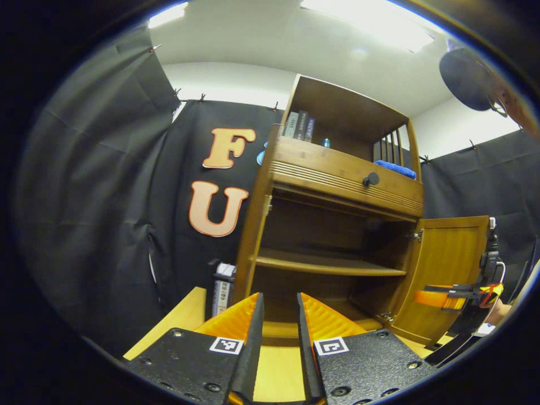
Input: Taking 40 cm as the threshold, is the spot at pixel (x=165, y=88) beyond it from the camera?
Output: yep
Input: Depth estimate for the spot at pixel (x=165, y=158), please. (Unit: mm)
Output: 970 mm
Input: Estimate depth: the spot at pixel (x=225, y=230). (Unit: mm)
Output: 946 mm
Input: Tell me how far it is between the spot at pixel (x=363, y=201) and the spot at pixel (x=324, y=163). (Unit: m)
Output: 0.157 m
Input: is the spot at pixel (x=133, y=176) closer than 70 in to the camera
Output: yep
